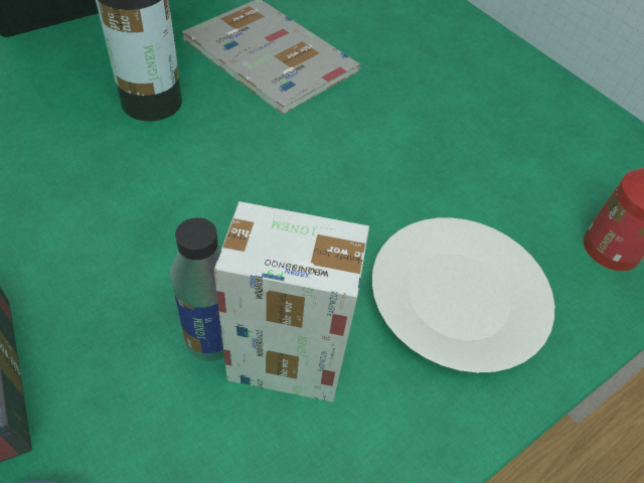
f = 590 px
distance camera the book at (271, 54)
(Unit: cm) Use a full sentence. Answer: The camera depth at the book at (271, 54) is 81.5 centimeters.
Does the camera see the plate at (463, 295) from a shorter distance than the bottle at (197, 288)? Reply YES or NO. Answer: NO
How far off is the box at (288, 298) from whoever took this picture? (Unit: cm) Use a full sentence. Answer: The image puts the box at (288, 298) at a depth of 40.3 centimeters.
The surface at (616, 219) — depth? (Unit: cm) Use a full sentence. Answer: The surface at (616, 219) is at a depth of 60.2 centimeters.
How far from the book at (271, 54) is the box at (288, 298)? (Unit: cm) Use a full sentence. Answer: Measured point to point, the box at (288, 298) and the book at (271, 54) are 51.0 centimeters apart.
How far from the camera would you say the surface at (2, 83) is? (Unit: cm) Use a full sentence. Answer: In camera coordinates, the surface at (2, 83) has a depth of 75.4 centimeters.
